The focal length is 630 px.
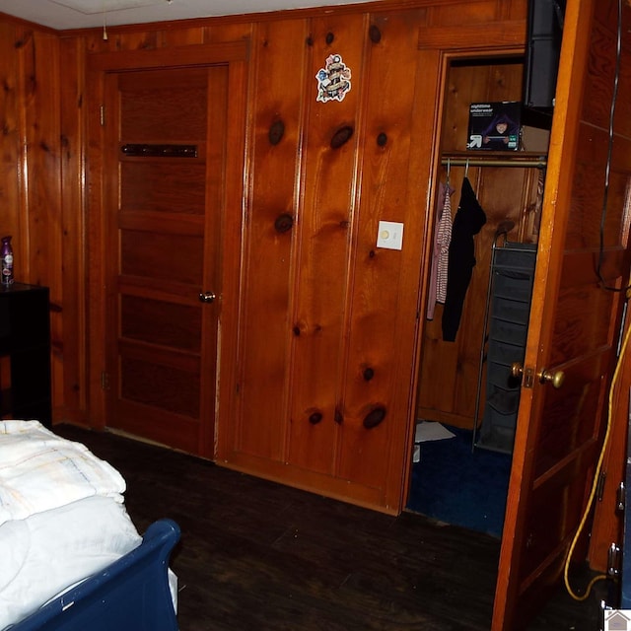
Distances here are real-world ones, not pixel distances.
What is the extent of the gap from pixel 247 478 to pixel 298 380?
23.3 inches

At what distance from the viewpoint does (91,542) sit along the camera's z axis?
1.44 meters

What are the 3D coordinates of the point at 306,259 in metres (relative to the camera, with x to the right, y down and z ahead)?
(-0.04, -0.27, 3.00)

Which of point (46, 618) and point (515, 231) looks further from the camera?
point (515, 231)

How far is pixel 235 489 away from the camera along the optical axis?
3.08 meters

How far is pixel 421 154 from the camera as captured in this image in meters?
2.69

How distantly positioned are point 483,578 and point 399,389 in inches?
33.4

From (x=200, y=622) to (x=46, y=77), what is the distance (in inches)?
116

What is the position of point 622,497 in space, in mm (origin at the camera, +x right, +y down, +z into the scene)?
(880, 521, 1795)

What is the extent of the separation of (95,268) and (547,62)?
8.78ft

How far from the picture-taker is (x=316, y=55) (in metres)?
2.85

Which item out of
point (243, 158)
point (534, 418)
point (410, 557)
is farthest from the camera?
point (243, 158)

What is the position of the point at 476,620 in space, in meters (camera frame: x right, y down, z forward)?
(0.57, 1.08, 2.21)

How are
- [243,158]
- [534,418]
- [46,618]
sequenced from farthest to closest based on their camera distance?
[243,158], [534,418], [46,618]

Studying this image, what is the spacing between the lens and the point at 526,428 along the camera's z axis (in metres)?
1.81

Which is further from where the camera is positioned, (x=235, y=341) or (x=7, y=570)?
(x=235, y=341)

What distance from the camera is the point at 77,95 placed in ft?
11.5

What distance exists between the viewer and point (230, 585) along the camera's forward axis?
2.34 meters

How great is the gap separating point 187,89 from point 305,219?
95cm

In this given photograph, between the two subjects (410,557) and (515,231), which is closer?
(410,557)

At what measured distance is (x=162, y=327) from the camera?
3.48 metres

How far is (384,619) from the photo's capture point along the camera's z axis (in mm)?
2191

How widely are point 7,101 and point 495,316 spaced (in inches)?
115
